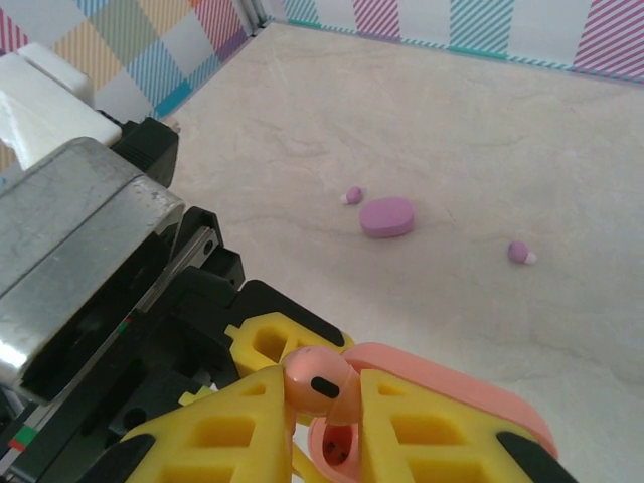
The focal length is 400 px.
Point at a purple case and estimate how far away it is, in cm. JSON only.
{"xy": [386, 217], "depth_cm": 43.0}
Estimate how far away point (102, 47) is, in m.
0.640
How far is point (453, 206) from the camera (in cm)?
44.4
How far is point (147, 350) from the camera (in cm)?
11.6
